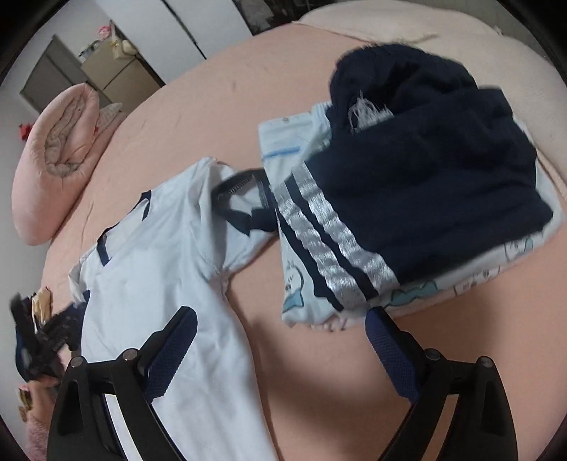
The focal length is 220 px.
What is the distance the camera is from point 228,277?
0.15 metres

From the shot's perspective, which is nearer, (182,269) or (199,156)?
(182,269)

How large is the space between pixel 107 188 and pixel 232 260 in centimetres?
42.2

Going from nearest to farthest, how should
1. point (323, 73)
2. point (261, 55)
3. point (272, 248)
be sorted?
point (272, 248)
point (323, 73)
point (261, 55)

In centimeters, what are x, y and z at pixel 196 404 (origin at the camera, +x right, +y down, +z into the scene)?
(-5.8, 10.9, 11.2)

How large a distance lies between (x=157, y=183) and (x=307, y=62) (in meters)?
0.29

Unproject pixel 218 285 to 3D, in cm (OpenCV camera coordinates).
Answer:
(-4.4, 2.8, 14.4)

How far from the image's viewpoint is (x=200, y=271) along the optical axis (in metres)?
0.15

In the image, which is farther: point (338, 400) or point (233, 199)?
point (233, 199)

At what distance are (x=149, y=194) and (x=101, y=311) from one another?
16.3 centimetres

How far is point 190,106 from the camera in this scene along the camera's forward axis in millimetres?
338

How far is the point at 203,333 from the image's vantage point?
0.13 metres

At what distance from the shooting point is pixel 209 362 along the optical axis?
123 mm

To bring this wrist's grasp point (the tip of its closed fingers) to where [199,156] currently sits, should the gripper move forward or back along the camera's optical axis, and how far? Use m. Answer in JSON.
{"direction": "forward", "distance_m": 0.097}

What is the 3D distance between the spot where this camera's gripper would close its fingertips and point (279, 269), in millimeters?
22

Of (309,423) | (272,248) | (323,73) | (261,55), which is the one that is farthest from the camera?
(261,55)

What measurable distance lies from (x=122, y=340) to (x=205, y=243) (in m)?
0.14

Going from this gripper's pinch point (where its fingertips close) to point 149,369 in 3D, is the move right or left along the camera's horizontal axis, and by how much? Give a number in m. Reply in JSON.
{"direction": "left", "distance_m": 0.047}

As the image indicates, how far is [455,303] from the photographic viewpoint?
3.48 inches

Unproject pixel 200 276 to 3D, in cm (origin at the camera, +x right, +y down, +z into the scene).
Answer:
(-6.0, 2.4, 15.2)

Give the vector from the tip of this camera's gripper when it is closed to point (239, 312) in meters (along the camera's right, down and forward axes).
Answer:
(-0.029, 0.007, 0.005)

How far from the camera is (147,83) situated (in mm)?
1189

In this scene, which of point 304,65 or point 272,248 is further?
point 304,65

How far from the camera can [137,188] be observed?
0.27 m

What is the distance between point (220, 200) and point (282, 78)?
0.722 ft

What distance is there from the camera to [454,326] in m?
0.08

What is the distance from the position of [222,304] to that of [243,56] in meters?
0.58
